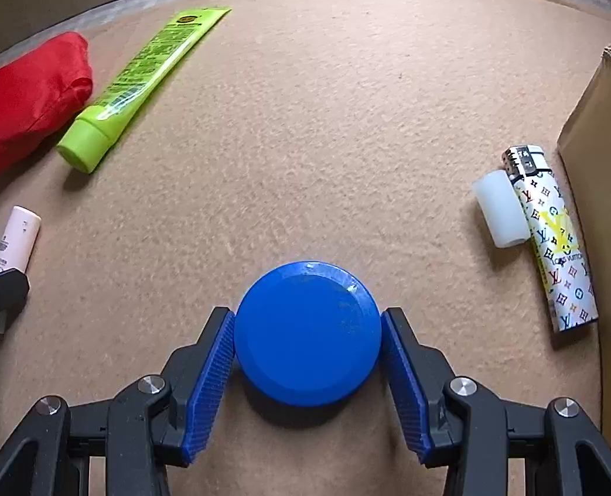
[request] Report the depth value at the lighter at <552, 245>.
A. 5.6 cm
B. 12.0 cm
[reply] B.
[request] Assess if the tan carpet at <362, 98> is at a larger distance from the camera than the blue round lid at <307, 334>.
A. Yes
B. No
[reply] A.
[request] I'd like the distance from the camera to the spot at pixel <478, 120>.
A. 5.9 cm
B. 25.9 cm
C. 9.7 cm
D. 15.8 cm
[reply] D.
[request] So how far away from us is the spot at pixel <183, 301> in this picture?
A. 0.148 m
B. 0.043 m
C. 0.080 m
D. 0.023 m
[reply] A.
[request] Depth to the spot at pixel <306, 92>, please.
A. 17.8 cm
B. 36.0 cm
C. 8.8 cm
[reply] A.
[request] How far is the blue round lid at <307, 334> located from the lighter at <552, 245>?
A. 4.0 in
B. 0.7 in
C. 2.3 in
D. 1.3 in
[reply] A.
